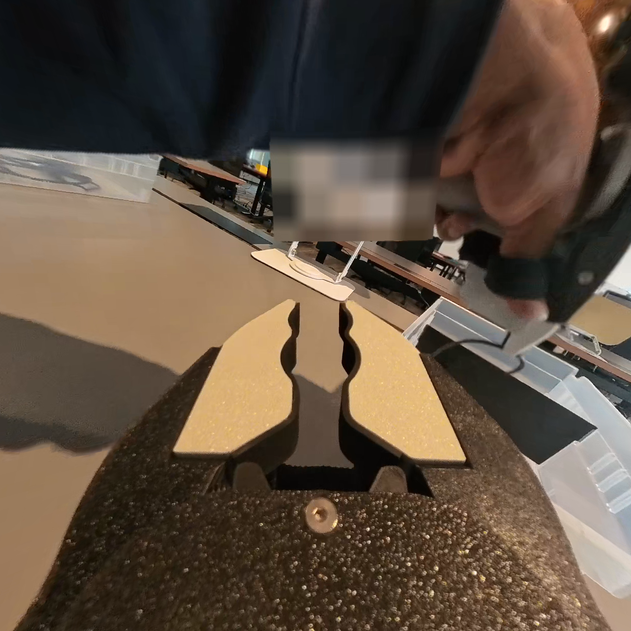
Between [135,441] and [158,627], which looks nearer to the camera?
[158,627]

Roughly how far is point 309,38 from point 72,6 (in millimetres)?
70

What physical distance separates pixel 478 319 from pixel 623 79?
0.358 m

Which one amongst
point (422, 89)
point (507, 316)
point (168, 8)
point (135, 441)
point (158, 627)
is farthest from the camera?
point (507, 316)

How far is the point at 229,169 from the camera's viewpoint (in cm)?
366.6

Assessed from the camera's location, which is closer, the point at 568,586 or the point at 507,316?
the point at 568,586

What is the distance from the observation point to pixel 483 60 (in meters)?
0.107

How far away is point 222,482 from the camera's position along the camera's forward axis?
62mm

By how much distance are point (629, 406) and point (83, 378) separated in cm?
262.0

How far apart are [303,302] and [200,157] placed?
0.363 metres

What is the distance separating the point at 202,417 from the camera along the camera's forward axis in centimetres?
7.1

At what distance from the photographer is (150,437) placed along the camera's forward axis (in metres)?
0.065

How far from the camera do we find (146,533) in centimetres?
4.6

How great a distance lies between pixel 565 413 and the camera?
29.3 centimetres

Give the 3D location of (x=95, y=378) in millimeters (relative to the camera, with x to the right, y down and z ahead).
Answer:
(-160, 47, 202)

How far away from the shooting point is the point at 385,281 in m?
1.907

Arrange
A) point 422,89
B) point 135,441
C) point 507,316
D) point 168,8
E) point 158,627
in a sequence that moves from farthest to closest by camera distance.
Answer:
point 507,316
point 422,89
point 168,8
point 135,441
point 158,627

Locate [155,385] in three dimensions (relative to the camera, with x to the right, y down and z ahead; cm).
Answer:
(-12.5, 5.5, 21.8)

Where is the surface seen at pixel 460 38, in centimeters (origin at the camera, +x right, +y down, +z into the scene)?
(5.1, -9.7, 9.9)

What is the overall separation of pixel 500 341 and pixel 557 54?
1.334ft

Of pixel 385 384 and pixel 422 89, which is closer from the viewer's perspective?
pixel 385 384

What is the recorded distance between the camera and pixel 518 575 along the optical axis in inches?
1.68

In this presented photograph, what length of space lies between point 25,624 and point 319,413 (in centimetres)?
23.0
